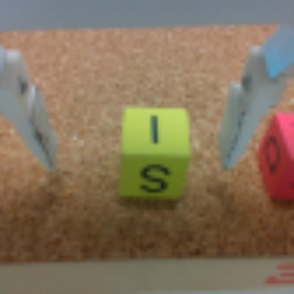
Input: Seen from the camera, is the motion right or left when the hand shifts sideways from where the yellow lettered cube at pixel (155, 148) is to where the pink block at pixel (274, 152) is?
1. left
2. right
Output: 2
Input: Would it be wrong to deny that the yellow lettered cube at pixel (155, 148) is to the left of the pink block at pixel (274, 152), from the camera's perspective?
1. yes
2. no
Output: 1
